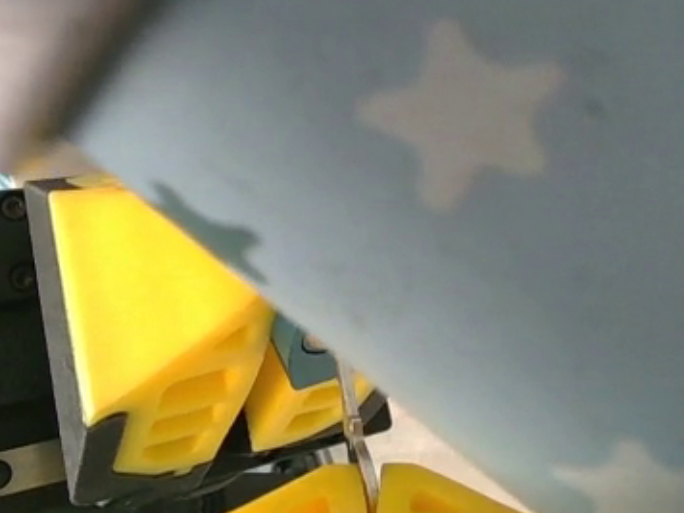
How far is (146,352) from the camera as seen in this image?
10.0 centimetres

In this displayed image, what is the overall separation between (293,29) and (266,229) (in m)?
0.014

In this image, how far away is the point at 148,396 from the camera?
10.2 centimetres

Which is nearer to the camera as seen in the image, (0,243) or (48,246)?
(48,246)

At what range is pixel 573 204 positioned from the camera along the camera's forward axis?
0.151ft

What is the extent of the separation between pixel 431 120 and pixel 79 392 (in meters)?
0.077

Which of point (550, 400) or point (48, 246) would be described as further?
point (48, 246)

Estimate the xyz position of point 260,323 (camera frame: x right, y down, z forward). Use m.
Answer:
(-0.010, 0.009, 0.099)

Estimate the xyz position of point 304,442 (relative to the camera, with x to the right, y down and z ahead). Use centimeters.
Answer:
(-0.7, 3.6, 15.0)

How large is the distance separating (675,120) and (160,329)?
73 mm

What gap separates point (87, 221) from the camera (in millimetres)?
105

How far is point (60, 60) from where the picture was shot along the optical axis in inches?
1.96

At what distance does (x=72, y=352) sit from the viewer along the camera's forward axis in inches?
4.18

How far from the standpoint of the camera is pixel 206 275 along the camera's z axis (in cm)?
9.9

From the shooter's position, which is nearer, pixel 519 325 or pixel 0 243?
pixel 519 325

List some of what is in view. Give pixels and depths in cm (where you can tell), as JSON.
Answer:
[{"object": "key", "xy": [362, 446]}, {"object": "tin", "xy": [617, 102], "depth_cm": 4.4}, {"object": "padlock", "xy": [310, 358]}]

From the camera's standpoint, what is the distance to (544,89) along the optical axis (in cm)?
4.5
